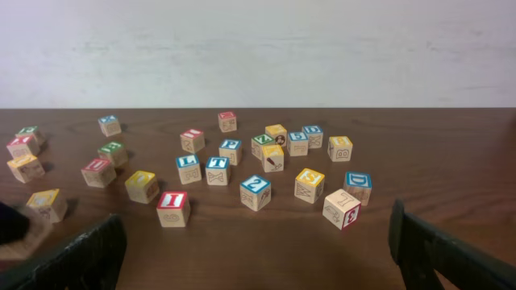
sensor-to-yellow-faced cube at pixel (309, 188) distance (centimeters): 33.8
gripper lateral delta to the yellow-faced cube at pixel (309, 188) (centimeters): right by 6.8
